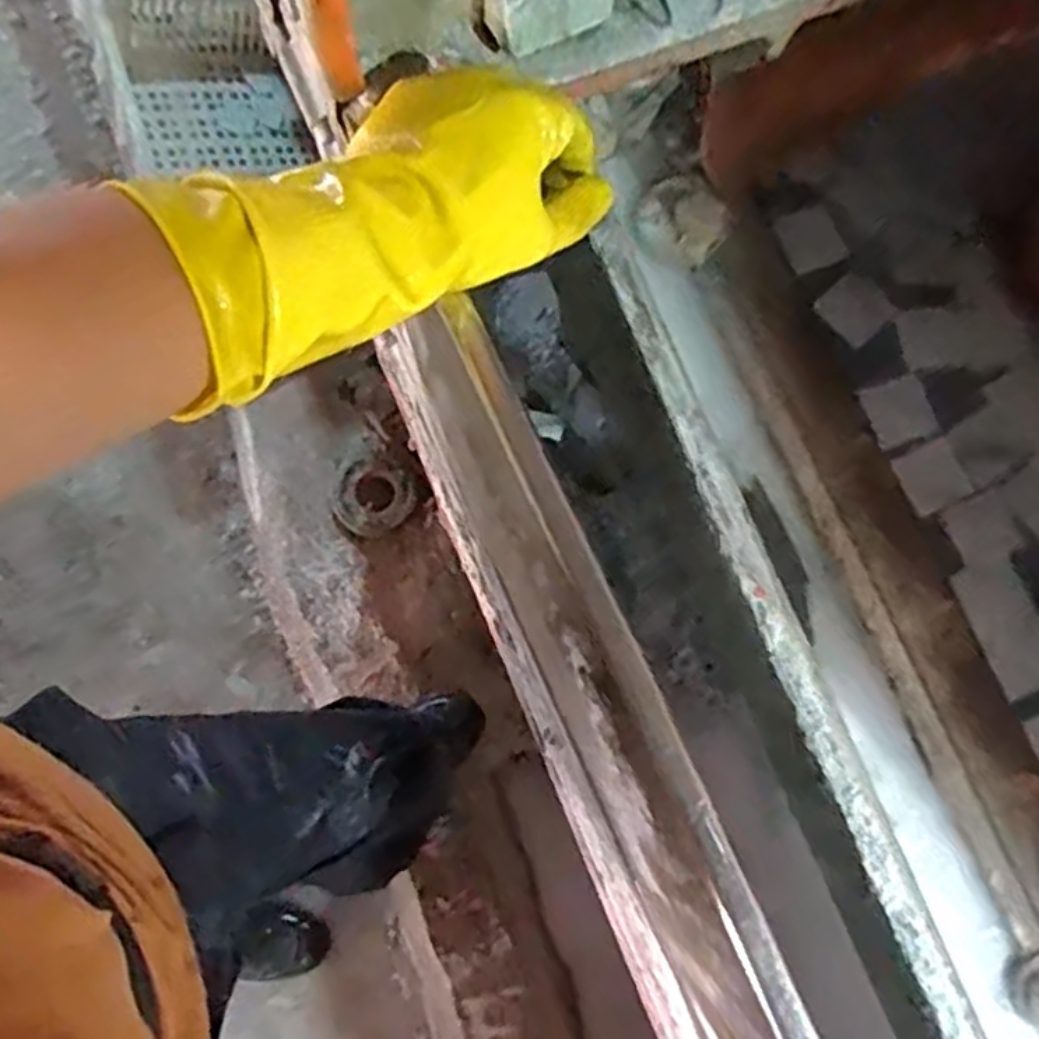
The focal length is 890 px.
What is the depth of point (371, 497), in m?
1.291
